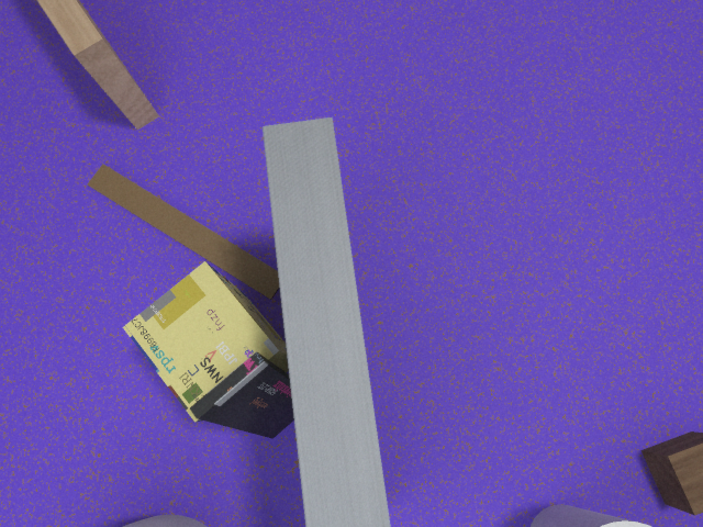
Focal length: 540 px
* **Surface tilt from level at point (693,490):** 0 deg
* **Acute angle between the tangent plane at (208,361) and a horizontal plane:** 0 deg
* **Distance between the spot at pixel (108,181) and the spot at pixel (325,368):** 306 mm
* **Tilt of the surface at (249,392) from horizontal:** 78 deg
